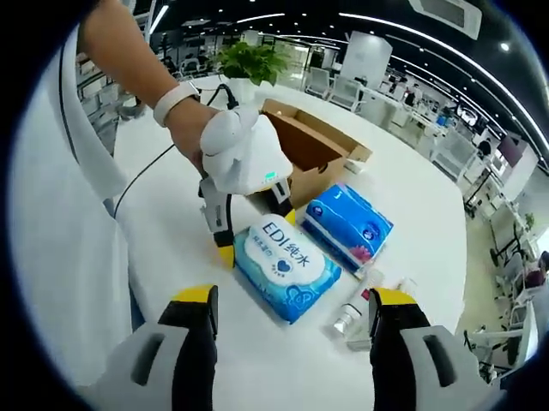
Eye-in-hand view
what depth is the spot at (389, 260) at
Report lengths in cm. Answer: It's 29.9 centimetres away.
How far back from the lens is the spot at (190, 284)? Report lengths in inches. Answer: Estimated at 8.6 inches.
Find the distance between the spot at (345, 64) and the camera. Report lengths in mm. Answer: Approximately 3719 millimetres.
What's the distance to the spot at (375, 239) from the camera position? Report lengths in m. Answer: 0.248 metres, roughly.
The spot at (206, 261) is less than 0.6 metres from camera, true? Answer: Yes.
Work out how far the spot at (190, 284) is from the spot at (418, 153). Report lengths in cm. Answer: 109.4 centimetres
